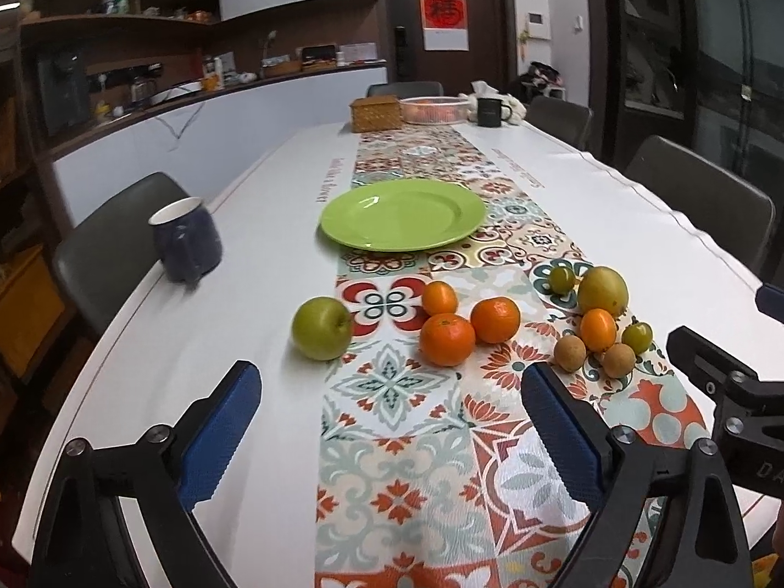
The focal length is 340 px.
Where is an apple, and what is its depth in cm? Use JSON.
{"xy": [321, 326], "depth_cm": 24.1}
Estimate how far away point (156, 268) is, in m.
0.413
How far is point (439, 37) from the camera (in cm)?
207.0
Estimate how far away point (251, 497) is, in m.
0.166
